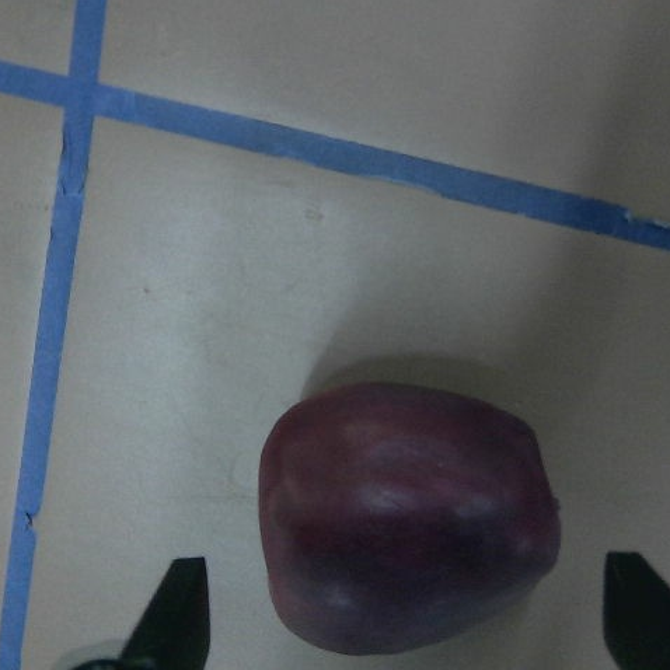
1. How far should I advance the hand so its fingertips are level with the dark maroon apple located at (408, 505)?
12 mm
